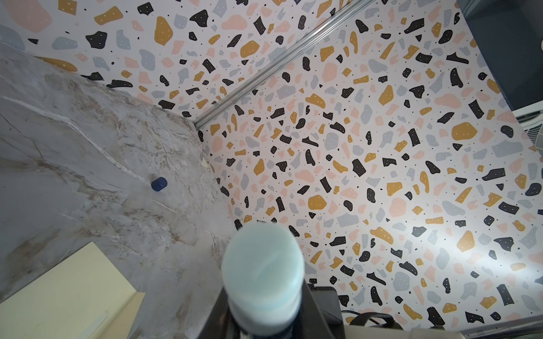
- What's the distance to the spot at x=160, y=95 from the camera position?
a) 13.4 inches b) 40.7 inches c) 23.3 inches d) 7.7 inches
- c)
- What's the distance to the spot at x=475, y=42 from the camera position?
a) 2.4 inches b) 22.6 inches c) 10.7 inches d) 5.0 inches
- b)
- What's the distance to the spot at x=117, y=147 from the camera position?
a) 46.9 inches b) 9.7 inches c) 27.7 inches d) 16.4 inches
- d)
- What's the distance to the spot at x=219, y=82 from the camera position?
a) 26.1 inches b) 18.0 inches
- a)
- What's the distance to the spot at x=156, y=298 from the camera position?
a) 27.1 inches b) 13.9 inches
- b)
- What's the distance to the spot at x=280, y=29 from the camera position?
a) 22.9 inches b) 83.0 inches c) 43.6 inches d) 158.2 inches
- a)
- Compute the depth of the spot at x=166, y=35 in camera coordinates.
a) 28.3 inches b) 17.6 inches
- b)
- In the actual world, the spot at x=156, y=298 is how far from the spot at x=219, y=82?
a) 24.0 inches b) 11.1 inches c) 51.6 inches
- a)
